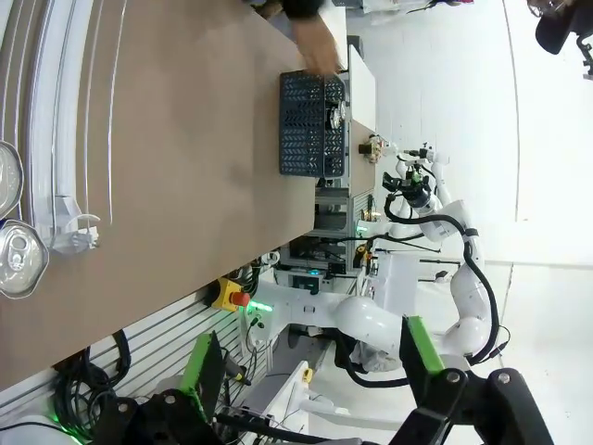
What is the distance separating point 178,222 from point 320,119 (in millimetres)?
455

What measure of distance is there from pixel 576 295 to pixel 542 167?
5.885ft

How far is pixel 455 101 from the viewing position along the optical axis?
12.622ft

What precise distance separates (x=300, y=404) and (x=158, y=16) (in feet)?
4.139

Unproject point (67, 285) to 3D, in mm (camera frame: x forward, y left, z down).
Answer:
(333, 275, 68)

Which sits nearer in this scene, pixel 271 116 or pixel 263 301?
pixel 271 116

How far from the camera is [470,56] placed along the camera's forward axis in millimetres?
3674

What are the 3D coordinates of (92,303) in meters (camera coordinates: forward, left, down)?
(0.369, 0.263, 0.097)

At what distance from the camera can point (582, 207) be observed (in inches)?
127.78

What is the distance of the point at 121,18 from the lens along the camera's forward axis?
0.342m

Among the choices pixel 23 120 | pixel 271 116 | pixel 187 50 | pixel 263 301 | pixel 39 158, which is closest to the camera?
pixel 23 120

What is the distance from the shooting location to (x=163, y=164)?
482 mm

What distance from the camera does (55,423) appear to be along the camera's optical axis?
0.376 metres

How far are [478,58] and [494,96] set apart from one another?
1.862ft

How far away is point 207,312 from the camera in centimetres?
84.4

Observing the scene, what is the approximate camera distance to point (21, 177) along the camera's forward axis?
16.5cm

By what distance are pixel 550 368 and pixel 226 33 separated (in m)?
4.716

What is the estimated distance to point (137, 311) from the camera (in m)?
0.448

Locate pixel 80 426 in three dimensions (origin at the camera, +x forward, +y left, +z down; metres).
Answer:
(0.404, 0.360, 0.329)

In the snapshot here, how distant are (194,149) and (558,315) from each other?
4.906 metres

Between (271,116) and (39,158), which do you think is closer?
(39,158)

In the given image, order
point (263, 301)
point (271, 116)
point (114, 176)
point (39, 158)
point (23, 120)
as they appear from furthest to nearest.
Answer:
point (263, 301)
point (271, 116)
point (114, 176)
point (39, 158)
point (23, 120)

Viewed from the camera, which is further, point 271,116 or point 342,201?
point 342,201
